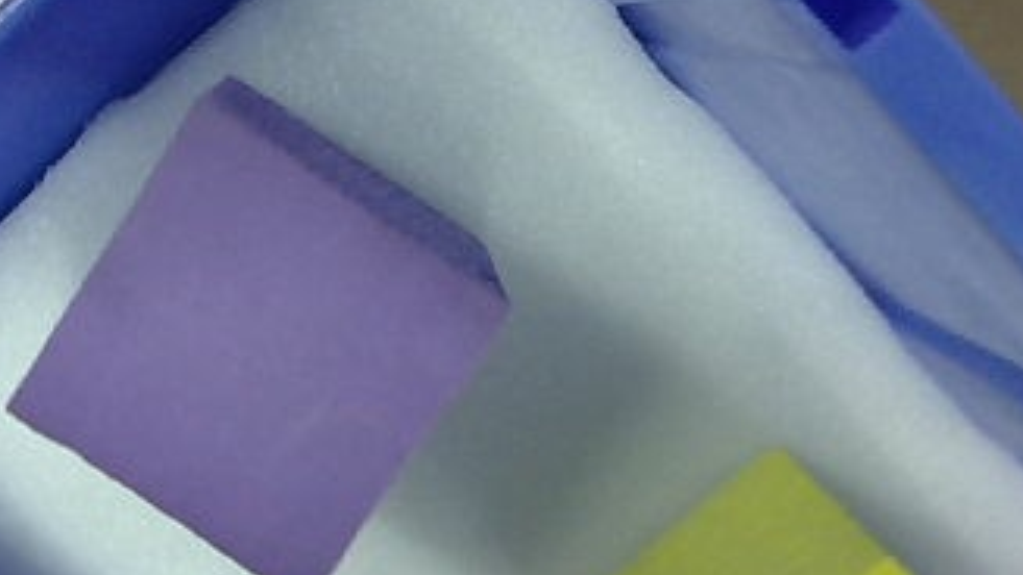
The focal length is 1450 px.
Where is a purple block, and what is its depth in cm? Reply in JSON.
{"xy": [276, 320], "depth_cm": 23.2}
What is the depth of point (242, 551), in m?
0.236
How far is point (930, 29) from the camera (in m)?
0.178
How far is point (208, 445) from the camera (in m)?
0.234
